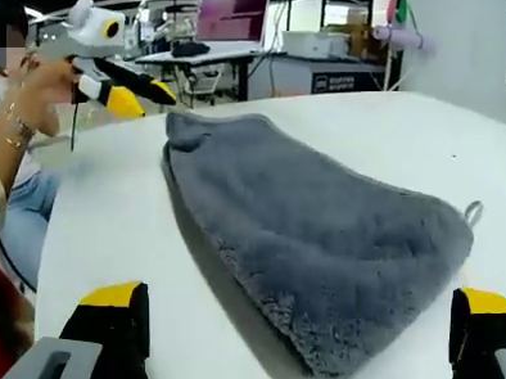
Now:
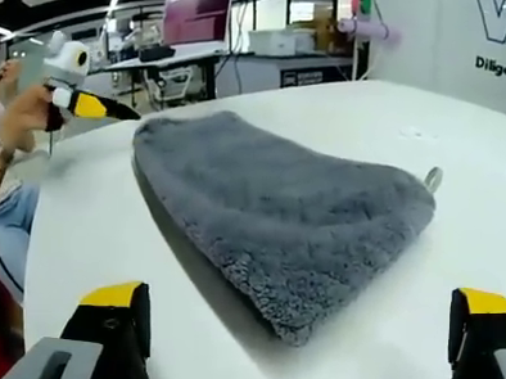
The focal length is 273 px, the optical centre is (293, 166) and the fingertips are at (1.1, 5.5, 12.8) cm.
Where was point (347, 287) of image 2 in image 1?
[390, 334]
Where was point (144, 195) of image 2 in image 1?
[173, 206]
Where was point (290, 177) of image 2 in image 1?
[331, 203]
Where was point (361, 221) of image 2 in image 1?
[406, 258]
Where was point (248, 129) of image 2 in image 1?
[283, 138]
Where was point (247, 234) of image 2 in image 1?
[290, 269]
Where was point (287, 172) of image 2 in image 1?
[327, 196]
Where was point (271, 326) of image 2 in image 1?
[311, 371]
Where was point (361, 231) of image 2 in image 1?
[407, 273]
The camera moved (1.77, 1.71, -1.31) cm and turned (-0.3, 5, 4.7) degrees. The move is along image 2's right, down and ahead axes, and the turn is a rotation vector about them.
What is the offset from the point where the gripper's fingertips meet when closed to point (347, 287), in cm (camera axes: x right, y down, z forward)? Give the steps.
In image 1: (390, 334)
Lens distortion: too large to triangulate
Depth by eye ≈ 12.9 cm
Right of the camera ≈ 2.8 cm
Down from the camera ≈ 6.3 cm
From the fingertips = (right, down, depth) - fingertips = (2.8, 6.3, 12.9) - (1.1, 5.5, 12.8) = (1.7, 0.8, 0.1) cm
Would closing now pinch that exact spot? yes
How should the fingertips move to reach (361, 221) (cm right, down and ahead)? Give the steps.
In image 1: (406, 258)
Lens distortion: too large to triangulate
Depth by eye ≈ 17.5 cm
Right of the camera ≈ 4.5 cm
Down from the camera ≈ 3.7 cm
From the fingertips = (right, down, depth) - fingertips = (4.5, 3.7, 17.5) - (1.1, 5.5, 12.8) = (3.4, -1.8, 4.7) cm
Would closing now pinch that exact spot? no
